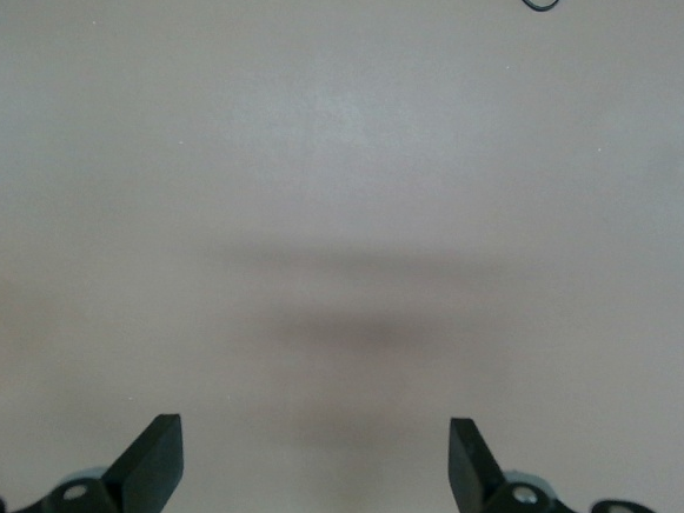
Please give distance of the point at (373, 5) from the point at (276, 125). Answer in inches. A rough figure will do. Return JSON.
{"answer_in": 7}
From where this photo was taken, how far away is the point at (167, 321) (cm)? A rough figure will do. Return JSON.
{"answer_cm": 60}
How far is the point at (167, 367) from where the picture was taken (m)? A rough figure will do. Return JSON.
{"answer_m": 0.61}
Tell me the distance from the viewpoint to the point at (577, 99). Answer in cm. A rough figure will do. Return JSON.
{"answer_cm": 54}
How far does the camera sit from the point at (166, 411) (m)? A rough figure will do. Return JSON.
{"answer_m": 0.68}
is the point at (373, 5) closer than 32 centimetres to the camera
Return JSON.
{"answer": false}
